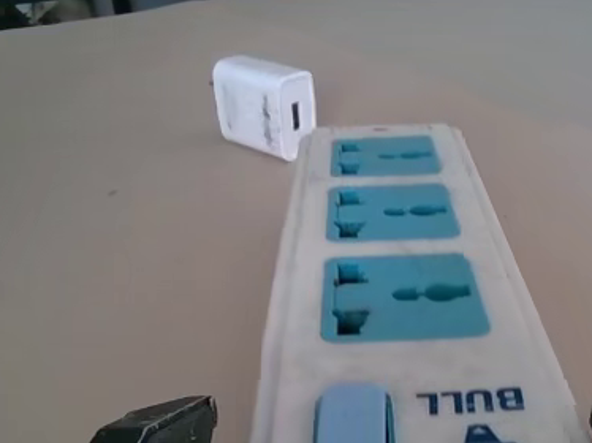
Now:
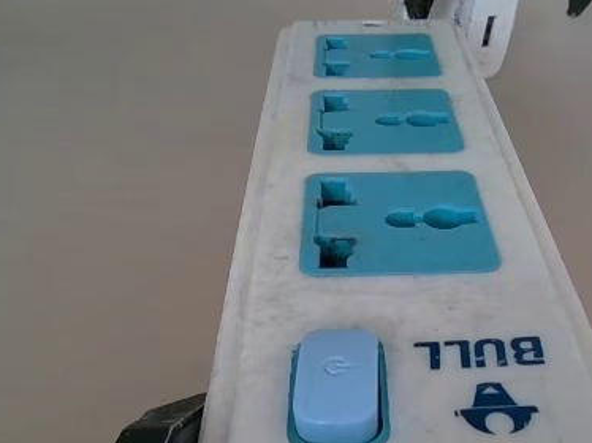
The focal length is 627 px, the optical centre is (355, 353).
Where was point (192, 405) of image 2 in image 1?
on the gripper
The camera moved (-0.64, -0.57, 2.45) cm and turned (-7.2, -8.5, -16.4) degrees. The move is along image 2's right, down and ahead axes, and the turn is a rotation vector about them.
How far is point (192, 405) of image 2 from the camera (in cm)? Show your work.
Match in image 1: it moves with the camera, so can't triangulate
Depth ≈ 8.7 cm
